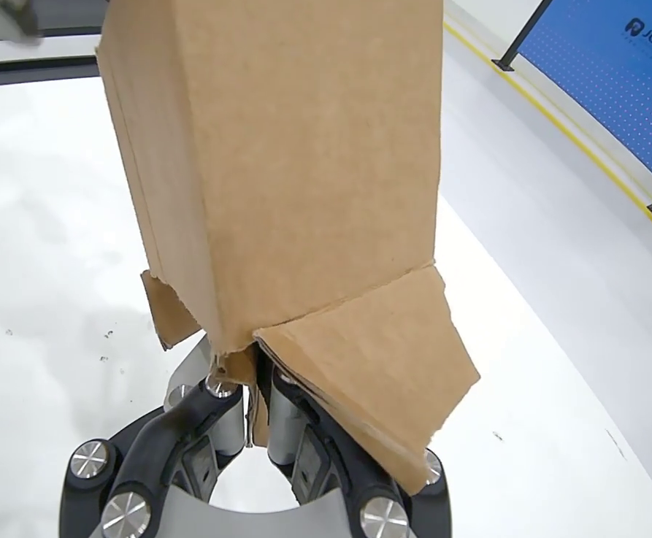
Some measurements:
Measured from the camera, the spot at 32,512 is 18.6 cm away.
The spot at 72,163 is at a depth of 33.0 cm.
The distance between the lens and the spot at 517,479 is 31.7 cm.
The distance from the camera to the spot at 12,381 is 21.8 cm.
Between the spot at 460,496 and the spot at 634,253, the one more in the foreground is the spot at 460,496.
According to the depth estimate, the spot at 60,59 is 108.5 cm from the camera.
